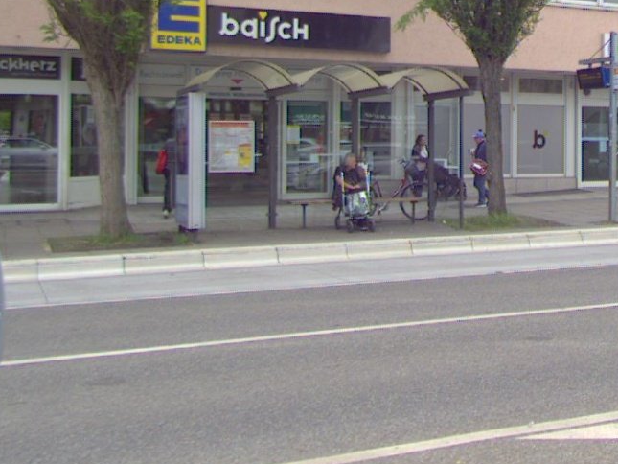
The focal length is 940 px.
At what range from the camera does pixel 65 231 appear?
16.1 metres

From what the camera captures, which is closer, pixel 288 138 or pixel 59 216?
pixel 59 216

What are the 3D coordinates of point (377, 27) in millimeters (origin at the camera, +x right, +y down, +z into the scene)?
(1485, -4349, 20825)

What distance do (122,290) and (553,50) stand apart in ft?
49.4

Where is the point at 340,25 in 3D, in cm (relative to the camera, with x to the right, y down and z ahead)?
(68, -431, 2055)

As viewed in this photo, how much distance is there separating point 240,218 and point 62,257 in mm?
4960

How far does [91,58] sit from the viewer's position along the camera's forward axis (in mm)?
14993

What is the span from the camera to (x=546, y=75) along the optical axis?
2464 cm

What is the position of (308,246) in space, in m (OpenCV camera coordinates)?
(0.03, 0.19, 13.73)

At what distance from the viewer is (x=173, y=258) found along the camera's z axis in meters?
13.2

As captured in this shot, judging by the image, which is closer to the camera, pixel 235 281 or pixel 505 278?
pixel 505 278

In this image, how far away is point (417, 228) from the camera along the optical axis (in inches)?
603

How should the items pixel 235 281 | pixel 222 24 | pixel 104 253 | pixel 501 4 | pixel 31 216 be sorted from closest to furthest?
pixel 235 281
pixel 104 253
pixel 501 4
pixel 31 216
pixel 222 24

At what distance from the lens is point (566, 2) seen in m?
22.3

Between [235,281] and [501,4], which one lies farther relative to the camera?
[501,4]

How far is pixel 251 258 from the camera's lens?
13.3 meters

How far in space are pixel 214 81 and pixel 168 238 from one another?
25.7 feet

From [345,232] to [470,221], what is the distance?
105 inches

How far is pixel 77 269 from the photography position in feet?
42.1

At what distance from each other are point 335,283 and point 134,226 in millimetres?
6379

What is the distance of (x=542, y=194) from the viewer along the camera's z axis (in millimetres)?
21204

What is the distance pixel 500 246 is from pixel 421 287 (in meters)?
4.21

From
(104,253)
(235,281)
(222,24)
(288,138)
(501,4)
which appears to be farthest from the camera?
(288,138)
